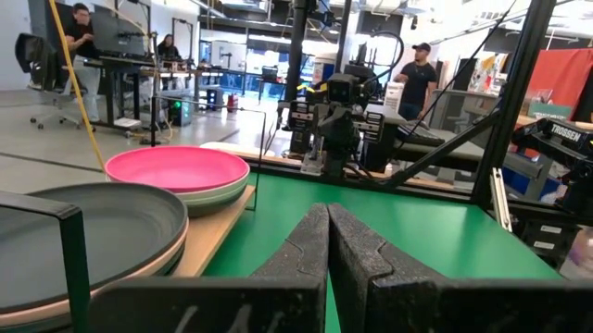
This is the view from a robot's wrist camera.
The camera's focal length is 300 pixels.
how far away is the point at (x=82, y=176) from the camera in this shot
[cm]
253.8 cm.
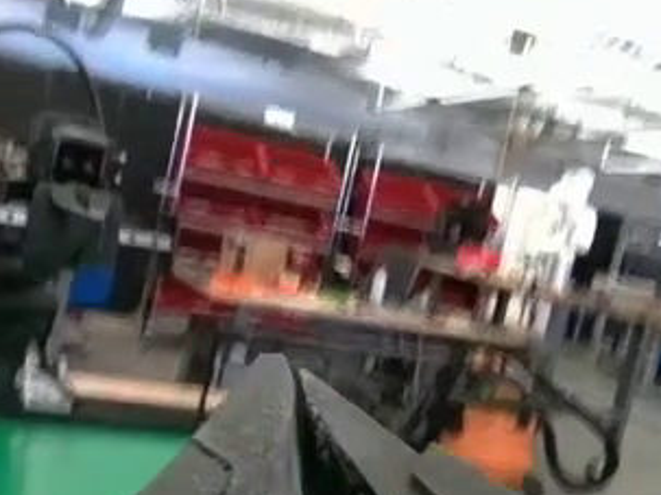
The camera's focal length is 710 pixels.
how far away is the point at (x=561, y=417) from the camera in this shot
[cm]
391.2 cm.
